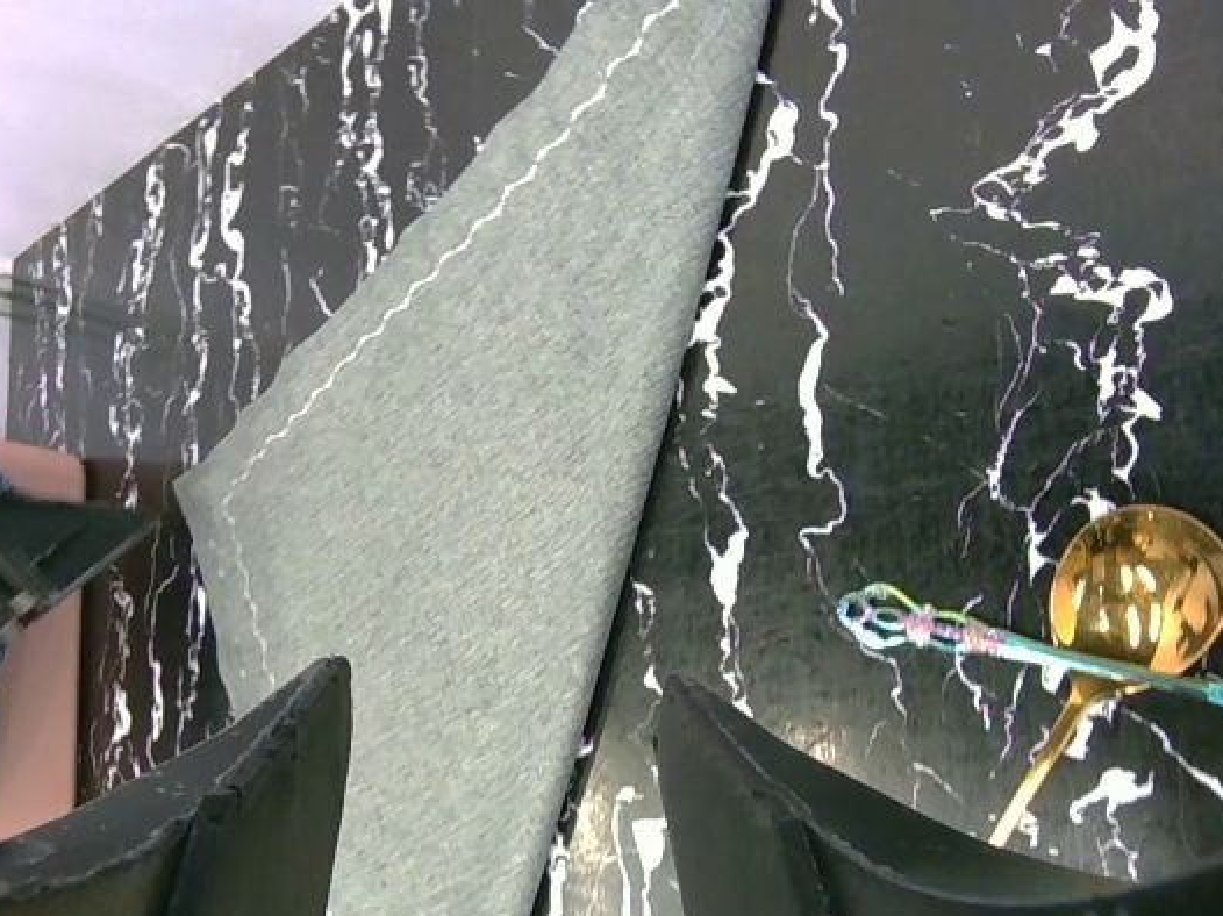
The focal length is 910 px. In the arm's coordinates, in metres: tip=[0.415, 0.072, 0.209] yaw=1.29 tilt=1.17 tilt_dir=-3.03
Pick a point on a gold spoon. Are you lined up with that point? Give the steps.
Gold spoon: at (1142, 580)
Spot straight below the gripper: (901, 690)
Error right in the picture ~ 0.072 m
Error up in the picture ~ 0.027 m
Picture right, in the arm's axes = (cos(yaw), sin(yaw)) = (cos(1.29), sin(1.29)) = (0.277, 0.961)
Picture up, in the arm's axes = (-sin(yaw), cos(yaw)) = (-0.961, 0.277)
Move = error right * picture right + error up * picture up = 0.072 * (0.277, 0.961) + 0.027 * (-0.961, 0.277) = (-0.006, 0.077) m
Goal = tip + move = (0.415, 0.072) + (-0.006, 0.077) = (0.409, 0.149) m
Length of the move = sqrt((-0.006)**2 + 0.077**2) = 0.077 m
Lined up (within 0.02 m)? 0.077 >= 0.02, so no
